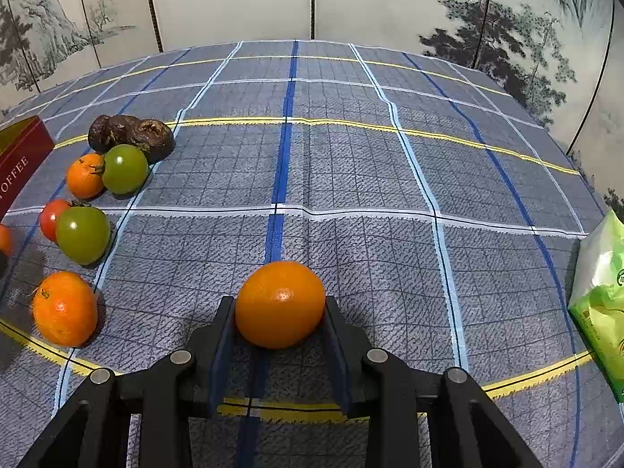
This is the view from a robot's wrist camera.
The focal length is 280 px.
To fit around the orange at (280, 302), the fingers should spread 3.4 centimeters.
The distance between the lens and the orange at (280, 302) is 9.9 centimeters.
